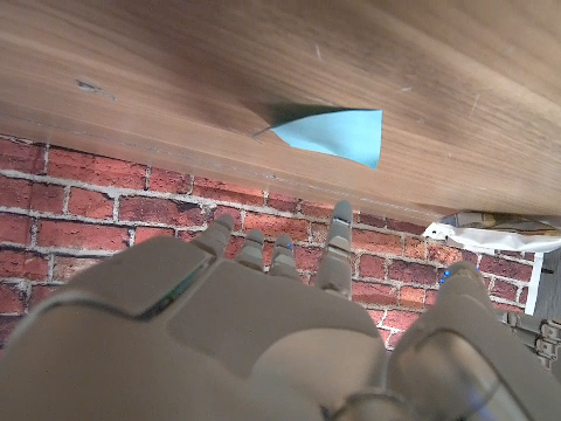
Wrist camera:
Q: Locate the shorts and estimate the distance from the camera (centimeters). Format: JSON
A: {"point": null, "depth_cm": null}
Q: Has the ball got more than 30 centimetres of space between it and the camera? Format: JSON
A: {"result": null}
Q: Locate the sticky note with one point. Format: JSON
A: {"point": [332, 133]}
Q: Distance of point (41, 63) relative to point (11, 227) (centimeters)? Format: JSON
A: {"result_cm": 64.5}
